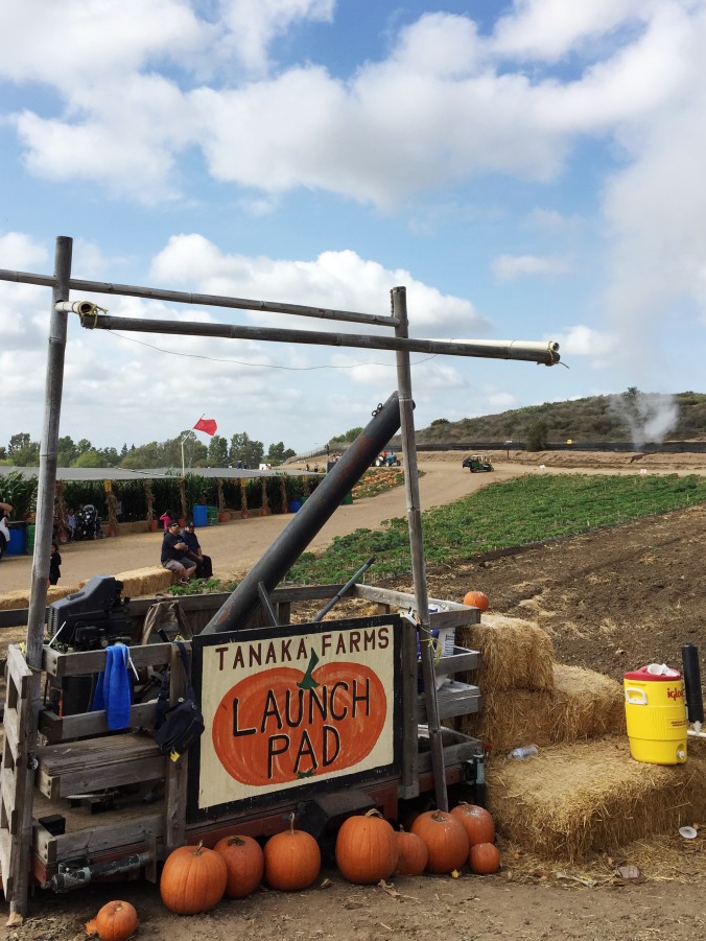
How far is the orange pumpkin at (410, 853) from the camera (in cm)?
643.4
